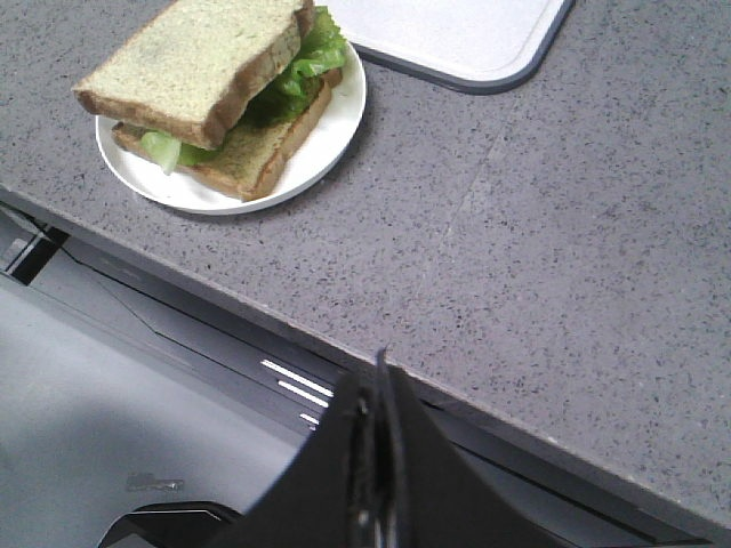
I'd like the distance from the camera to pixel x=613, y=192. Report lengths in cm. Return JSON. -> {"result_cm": 35}
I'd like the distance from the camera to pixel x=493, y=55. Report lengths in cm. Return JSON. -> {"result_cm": 40}
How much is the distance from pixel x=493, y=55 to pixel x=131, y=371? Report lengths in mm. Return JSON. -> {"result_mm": 1126}
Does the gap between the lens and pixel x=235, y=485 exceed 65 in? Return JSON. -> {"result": false}
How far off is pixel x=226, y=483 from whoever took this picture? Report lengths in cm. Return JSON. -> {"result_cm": 114}
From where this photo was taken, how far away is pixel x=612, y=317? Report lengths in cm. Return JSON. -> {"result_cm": 31}
